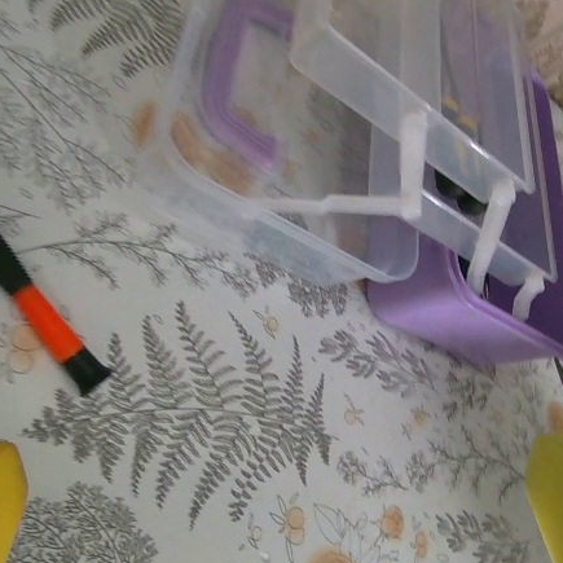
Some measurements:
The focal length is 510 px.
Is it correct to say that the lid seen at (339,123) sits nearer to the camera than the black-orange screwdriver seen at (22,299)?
no
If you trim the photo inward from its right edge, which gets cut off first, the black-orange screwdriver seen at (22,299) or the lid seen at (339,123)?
the lid
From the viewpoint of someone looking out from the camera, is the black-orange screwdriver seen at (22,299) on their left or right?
left
